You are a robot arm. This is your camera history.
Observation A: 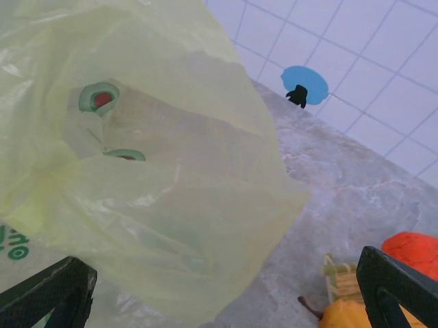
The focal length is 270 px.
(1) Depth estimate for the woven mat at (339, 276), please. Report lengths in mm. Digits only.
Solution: 236
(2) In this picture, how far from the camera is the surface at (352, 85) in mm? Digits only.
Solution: 437
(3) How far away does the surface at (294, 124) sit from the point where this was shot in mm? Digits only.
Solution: 431
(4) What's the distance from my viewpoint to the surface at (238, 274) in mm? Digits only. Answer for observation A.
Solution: 235
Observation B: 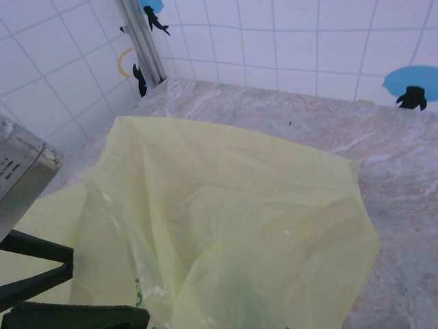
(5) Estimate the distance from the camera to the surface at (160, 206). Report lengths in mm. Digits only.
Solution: 276
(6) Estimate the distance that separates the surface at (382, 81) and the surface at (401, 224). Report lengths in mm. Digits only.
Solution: 255
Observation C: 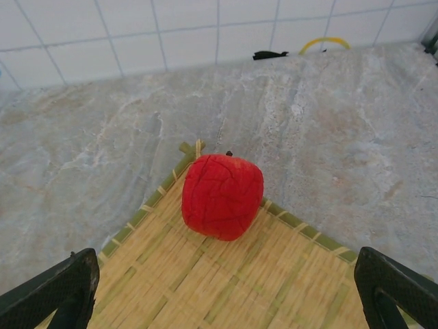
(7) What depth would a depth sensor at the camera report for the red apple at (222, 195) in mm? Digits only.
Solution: 176
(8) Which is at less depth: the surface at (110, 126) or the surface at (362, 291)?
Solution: surface at (362, 291)
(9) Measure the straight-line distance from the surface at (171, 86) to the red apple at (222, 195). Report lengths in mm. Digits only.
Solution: 197
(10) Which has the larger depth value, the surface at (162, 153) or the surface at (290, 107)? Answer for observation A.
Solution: surface at (290, 107)
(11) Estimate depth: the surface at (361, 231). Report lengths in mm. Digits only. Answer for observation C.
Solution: 224
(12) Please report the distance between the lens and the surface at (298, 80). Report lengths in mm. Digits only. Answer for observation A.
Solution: 479
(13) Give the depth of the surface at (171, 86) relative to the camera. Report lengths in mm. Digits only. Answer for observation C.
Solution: 324
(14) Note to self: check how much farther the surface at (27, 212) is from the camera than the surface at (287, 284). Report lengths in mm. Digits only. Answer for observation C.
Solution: 46
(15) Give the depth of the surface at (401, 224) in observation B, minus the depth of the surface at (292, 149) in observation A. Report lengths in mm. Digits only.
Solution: -98
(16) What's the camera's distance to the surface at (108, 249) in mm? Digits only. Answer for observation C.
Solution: 213
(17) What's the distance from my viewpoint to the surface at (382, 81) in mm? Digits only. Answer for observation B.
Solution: 430
